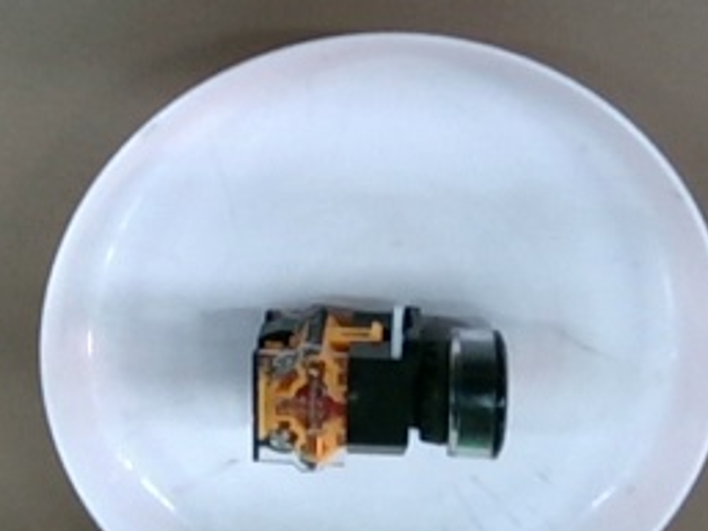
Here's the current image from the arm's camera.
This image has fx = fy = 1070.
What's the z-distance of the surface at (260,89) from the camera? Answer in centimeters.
27 cm.

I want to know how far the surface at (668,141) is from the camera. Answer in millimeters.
290 mm.

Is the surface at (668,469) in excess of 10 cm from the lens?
Yes.

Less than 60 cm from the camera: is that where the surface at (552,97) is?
Yes.

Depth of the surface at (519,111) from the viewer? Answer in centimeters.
28 cm.

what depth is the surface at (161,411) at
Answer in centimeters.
31 cm.

